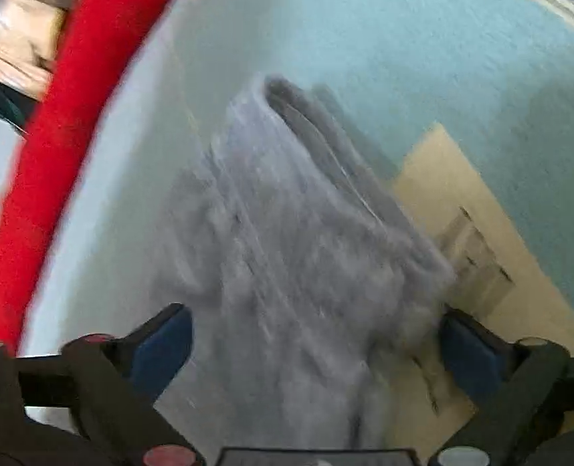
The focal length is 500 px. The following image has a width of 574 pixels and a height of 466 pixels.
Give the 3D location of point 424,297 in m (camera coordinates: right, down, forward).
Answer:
(0.035, 0.017, 0.124)

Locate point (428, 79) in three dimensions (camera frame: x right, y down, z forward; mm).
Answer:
(50, -55, 166)

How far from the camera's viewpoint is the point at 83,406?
0.079 m

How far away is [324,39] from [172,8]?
421mm

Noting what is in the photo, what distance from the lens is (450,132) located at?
0.151 metres

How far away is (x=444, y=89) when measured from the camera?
15.9 cm

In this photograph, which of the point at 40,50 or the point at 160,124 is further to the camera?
the point at 40,50

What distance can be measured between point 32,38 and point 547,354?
1.924 metres

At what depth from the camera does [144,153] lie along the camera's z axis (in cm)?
42.8

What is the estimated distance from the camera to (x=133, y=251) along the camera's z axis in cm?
36.8

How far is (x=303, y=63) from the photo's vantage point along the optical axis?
24.4cm

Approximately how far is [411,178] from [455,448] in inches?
4.27

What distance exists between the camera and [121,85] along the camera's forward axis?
657mm

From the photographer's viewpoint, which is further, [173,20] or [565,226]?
[173,20]

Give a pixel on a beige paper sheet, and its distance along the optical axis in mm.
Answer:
(481,209), 134 mm

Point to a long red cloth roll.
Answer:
(122, 7)

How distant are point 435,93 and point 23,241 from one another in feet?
2.614

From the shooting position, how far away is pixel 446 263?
0.419 feet
